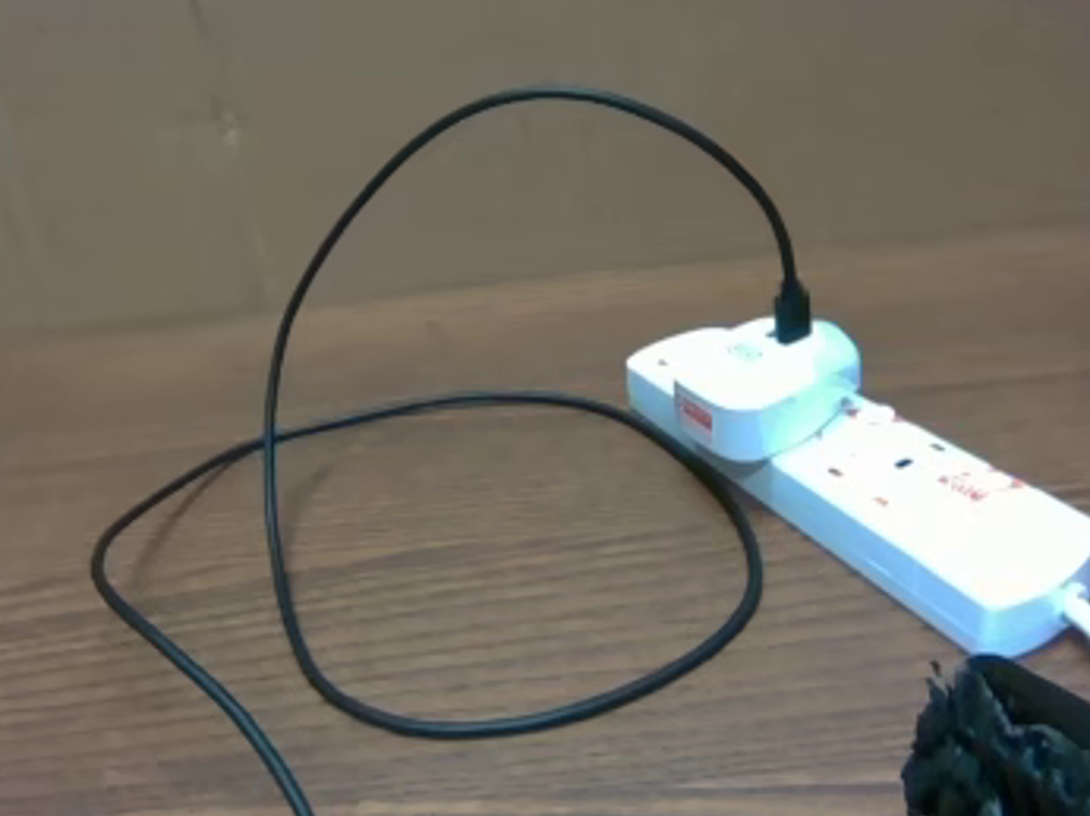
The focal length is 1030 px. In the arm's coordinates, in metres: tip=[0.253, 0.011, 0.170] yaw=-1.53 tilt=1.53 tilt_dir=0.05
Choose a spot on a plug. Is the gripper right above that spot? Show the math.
Plug: at (745, 385)
Spot straight below the gripper: below the image
Error right in the image: about 0.090 m
Error up in the image: about 0.265 m
Image right, in the arm's axes = (cos(yaw), sin(yaw)) = (cos(-1.53), sin(-1.53)) = (0.041, -0.999)
Image up, in the arm's axes = (-sin(yaw), cos(yaw)) = (0.999, 0.041)
Move = error right * image right + error up * image up = 0.090 * (0.041, -0.999) + 0.265 * (0.999, 0.041) = (0.268, -0.079) m
Goal = tip + move = (0.253, 0.011) + (0.268, -0.079) = (0.521, -0.068) m
Length of the move = sqrt(0.268^2 + (-0.079)^2) = 0.279 m
Lined up (within 0.02 m)? 0.279 >= 0.02, so no
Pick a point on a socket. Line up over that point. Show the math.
Socket: at (908, 499)
Spot straight below the gripper: below the image
Error right in the image: about 0.135 m
Error up in the image: about 0.220 m
Image right, in the arm's axes = (cos(yaw), sin(yaw)) = (cos(-1.53), sin(-1.53)) = (0.041, -0.999)
Image up, in the arm's axes = (-sin(yaw), cos(yaw)) = (0.999, 0.041)
Move = error right * image right + error up * image up = 0.135 * (0.041, -0.999) + 0.220 * (0.999, 0.041) = (0.225, -0.126) m
Goal = tip + move = (0.253, 0.011) + (0.225, -0.126) = (0.478, -0.115) m
Length of the move = sqrt(0.225^2 + (-0.126)^2) = 0.258 m
Lined up before the move (within 0.02 m)? 0.258 >= 0.02, so no
